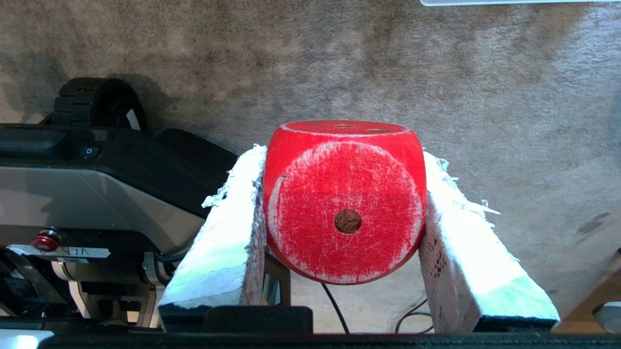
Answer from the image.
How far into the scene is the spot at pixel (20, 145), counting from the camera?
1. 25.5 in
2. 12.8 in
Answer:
2
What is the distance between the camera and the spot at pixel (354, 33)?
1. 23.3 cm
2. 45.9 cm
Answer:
2
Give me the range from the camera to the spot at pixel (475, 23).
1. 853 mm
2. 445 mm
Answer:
2
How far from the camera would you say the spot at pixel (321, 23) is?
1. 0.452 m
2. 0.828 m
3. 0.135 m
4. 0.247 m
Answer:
1
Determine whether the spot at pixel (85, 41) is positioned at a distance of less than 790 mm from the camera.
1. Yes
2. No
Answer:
1
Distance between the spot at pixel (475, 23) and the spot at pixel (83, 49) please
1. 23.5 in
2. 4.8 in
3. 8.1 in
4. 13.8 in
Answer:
1
